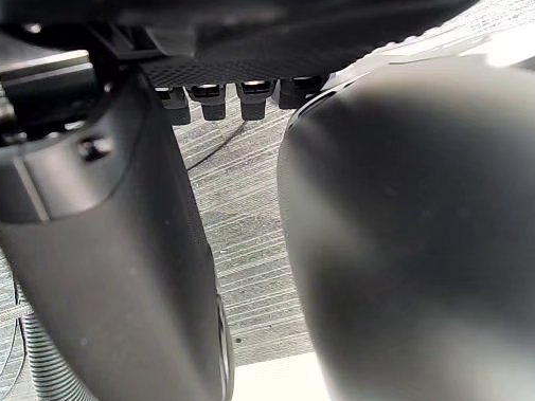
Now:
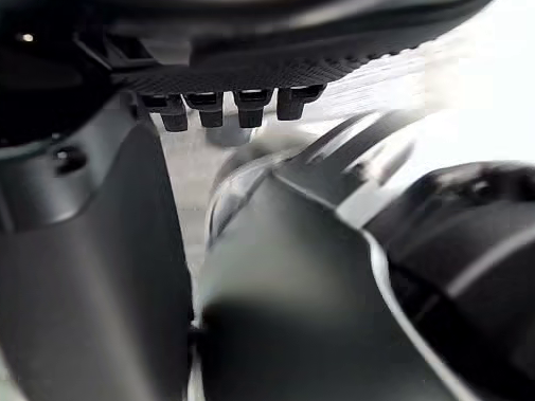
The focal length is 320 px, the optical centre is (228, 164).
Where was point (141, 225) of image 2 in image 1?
on the gripper
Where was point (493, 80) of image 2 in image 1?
out of view
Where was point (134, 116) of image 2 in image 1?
on the gripper
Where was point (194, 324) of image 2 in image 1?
on the gripper
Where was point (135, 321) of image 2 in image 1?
on the gripper
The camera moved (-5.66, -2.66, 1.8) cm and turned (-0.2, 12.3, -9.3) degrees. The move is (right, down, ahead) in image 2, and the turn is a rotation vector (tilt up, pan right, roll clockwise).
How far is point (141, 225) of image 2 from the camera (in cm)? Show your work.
Match in image 1: it moves with the camera, so can't triangulate
Depth ≈ 6.2 cm
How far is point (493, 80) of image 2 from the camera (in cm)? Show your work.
Match in image 1: out of view, so can't triangulate
Depth ≈ 56.4 cm
